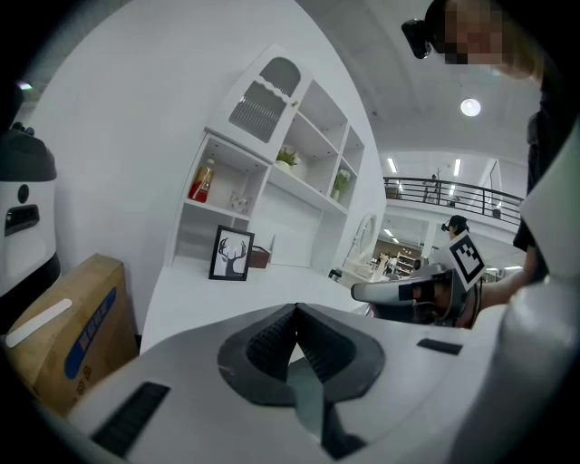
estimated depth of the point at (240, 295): 0.428 metres
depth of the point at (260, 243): 0.872 metres
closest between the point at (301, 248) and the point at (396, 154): the point at (301, 248)
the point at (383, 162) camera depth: 4.252 metres
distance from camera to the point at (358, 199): 1.501 metres
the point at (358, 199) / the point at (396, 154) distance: 4.330 metres
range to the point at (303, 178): 0.944 metres
